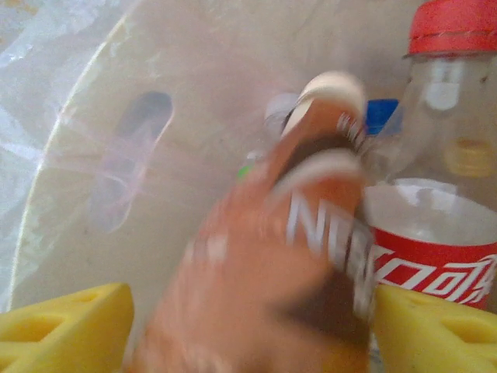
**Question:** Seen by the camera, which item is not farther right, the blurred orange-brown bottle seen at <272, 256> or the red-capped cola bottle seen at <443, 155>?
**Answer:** the blurred orange-brown bottle

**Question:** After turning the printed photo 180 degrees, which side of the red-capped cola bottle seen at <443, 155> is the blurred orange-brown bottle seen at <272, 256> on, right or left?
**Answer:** right

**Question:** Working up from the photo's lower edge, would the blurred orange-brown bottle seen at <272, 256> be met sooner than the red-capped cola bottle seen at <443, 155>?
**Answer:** yes

